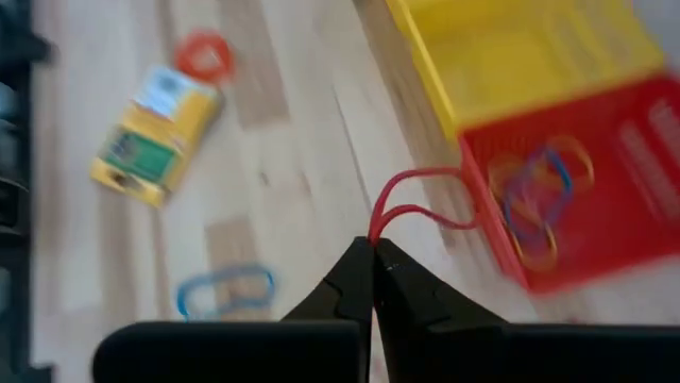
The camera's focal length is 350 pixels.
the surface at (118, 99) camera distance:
32.2 cm
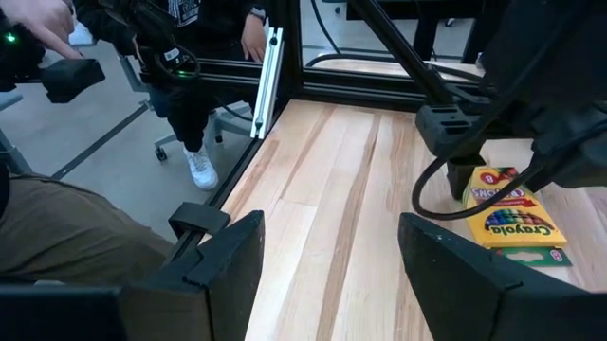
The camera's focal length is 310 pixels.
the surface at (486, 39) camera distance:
72.2 cm
